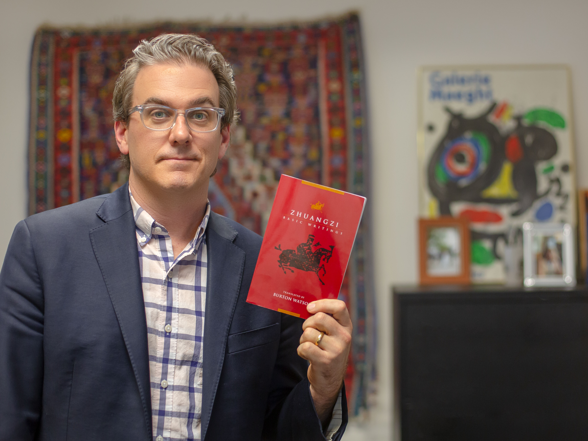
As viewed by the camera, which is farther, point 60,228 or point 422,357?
point 422,357

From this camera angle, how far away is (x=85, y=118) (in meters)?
2.61

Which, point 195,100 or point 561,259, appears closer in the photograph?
point 195,100

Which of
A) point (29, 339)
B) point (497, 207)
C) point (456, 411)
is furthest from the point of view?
point (497, 207)

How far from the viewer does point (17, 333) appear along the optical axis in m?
1.08

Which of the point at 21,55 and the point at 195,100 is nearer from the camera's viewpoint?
the point at 195,100

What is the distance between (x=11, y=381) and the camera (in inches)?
41.9

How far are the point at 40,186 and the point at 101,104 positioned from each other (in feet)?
1.74

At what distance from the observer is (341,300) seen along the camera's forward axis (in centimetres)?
126

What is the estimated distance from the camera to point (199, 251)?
130 cm

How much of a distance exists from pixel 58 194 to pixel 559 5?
2887mm

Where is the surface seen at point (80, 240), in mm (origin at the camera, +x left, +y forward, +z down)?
(510, 1180, 47)

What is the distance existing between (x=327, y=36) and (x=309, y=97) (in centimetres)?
35

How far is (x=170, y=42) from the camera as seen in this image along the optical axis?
1.27 meters

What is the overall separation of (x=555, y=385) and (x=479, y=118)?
53.1 inches

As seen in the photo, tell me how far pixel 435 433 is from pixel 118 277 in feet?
5.37

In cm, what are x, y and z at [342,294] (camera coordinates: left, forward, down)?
(-25, 257, 39)

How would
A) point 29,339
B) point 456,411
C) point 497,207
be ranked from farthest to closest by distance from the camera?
point 497,207 > point 456,411 > point 29,339

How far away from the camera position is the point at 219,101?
1.35 meters

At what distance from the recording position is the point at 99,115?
2.61m

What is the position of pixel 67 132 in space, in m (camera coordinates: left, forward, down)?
(1.20, 2.61, -0.46)

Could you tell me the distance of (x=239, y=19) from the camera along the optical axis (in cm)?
265

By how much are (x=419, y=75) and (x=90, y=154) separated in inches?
70.7
